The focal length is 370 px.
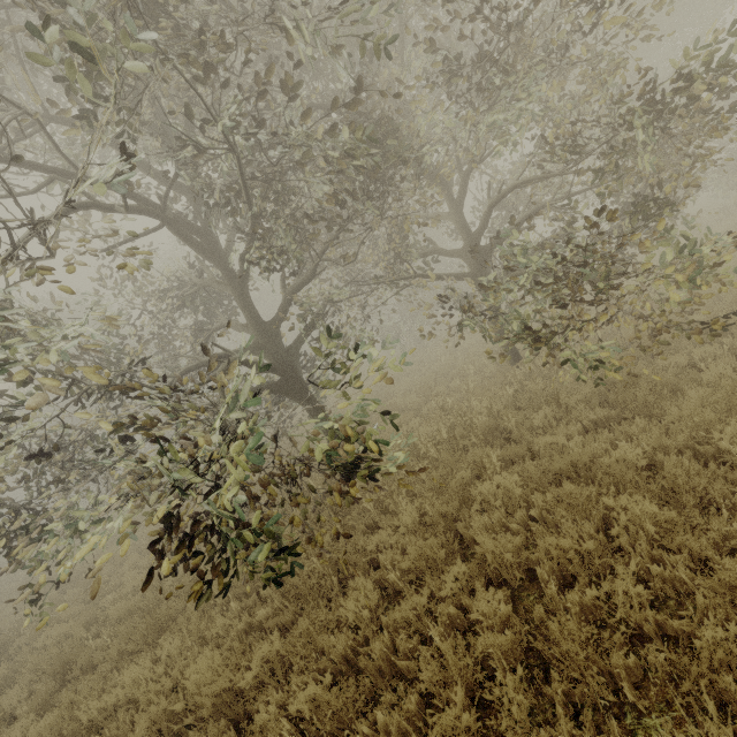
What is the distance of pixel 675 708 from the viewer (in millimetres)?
2736

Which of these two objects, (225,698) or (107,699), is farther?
(107,699)

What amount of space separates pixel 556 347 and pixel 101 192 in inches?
251

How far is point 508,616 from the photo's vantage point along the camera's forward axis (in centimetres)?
380

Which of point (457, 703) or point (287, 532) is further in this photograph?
point (287, 532)

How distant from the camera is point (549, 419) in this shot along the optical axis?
24.0ft

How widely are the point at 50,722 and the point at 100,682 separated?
2.86ft

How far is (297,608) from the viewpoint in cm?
538

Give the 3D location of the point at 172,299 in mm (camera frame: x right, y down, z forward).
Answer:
(-5865, -2047, 11008)

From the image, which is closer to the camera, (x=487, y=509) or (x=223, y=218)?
(x=487, y=509)

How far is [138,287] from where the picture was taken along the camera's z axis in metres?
10.3

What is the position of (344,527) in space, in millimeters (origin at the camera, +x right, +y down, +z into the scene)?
(-417, 2820, 6516)

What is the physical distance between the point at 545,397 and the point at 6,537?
34.3 feet

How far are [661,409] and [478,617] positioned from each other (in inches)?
177

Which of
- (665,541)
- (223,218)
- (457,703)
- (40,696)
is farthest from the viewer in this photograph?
(223,218)

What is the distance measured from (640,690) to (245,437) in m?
4.11

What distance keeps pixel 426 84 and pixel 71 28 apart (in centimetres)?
445

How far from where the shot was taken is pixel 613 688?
3020 millimetres

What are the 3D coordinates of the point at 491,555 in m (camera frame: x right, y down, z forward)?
(1.41, 2.15, 4.23)

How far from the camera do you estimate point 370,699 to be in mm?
3951

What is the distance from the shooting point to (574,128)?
7.18 metres

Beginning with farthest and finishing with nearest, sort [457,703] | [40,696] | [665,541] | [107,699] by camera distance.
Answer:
[40,696] > [107,699] > [665,541] > [457,703]

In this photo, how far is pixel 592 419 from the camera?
21.6 ft
